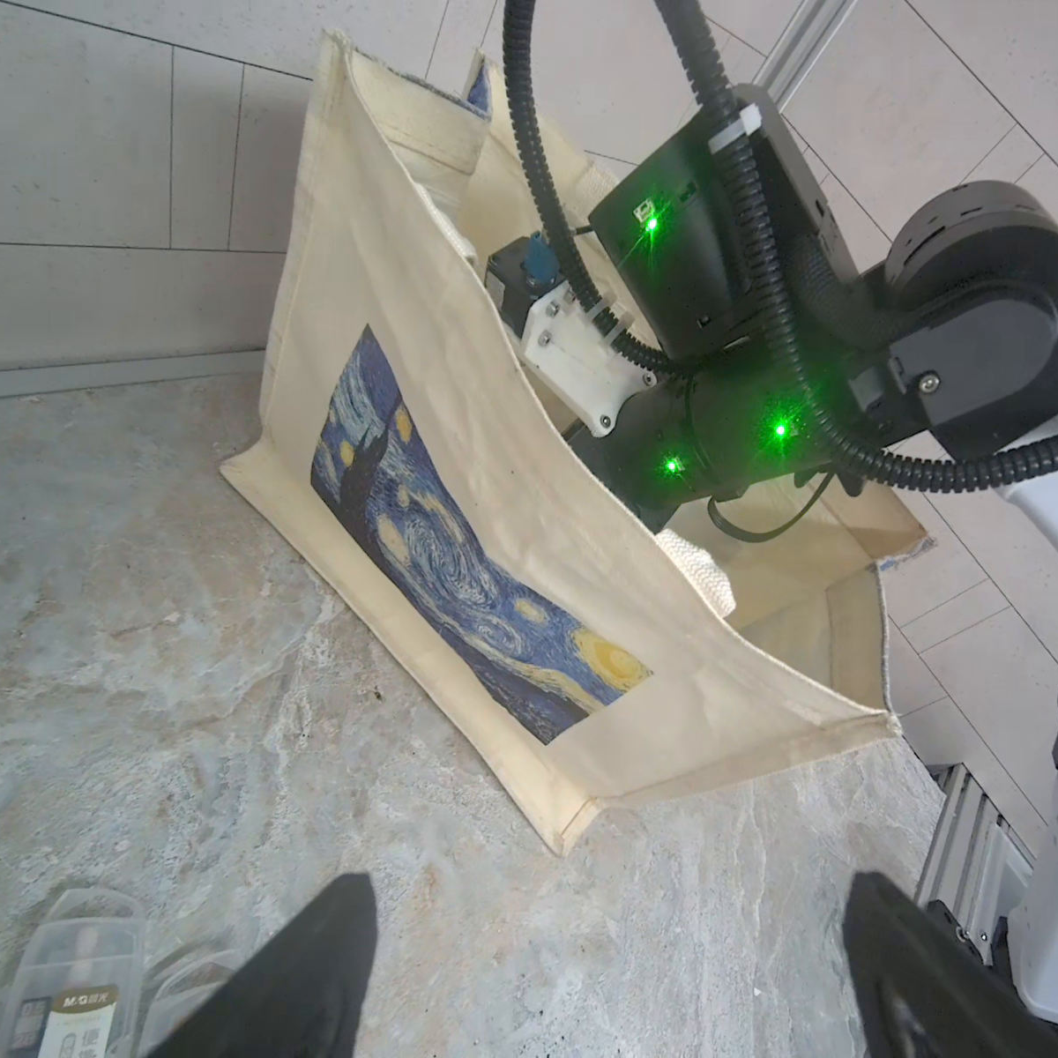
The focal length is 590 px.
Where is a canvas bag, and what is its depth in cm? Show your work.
Location: (413, 472)
Opposite edges: (294, 219), (770, 771)
Size in the image = sqrt((770 - 294)**2 + (771 - 219)**2) = 729 px
Physical size ~ 34.8 cm
Depth = focal length * physical size / size in the image = 590 * 34.8 / 729 = 28.2 cm
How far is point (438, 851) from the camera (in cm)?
37.3
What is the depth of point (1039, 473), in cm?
20.6
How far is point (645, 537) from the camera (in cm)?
21.5
